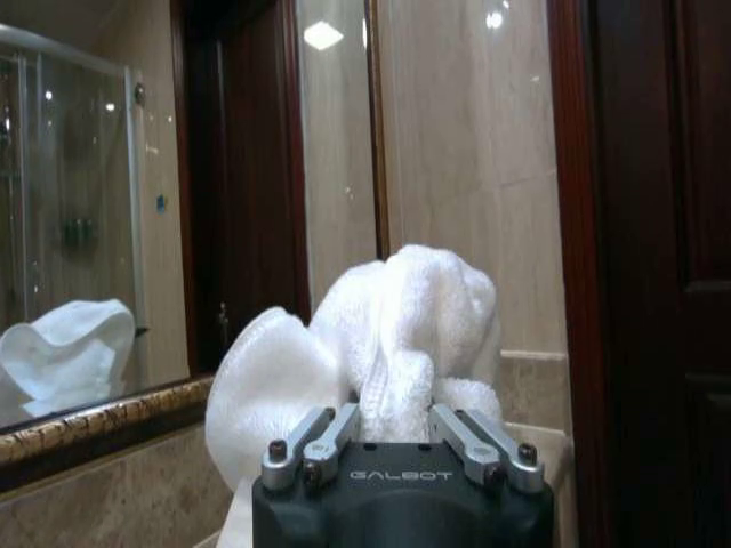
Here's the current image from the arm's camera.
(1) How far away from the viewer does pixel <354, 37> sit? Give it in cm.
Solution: I'd estimate 109.0 cm.
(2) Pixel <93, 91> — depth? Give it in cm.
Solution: Looks like 185.7 cm.
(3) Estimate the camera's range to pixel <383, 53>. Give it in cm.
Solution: 103.1 cm.
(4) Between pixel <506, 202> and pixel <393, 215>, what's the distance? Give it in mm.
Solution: I'd say 294 mm.
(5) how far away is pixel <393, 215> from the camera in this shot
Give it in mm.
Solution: Approximately 998 mm.
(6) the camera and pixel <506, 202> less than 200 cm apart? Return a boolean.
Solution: True
